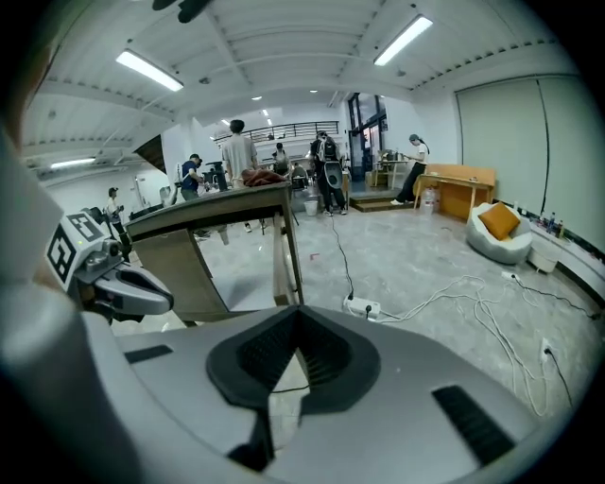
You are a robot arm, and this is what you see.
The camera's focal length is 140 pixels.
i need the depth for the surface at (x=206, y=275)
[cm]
It's about 53.9 cm away.
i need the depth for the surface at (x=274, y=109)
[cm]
It's about 504.6 cm away.
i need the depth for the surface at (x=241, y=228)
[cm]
It's about 255.9 cm away.
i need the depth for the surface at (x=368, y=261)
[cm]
It's about 123.7 cm away.
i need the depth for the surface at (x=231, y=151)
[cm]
It's about 178.5 cm away.
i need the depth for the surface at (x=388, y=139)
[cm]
It's about 357.0 cm away.
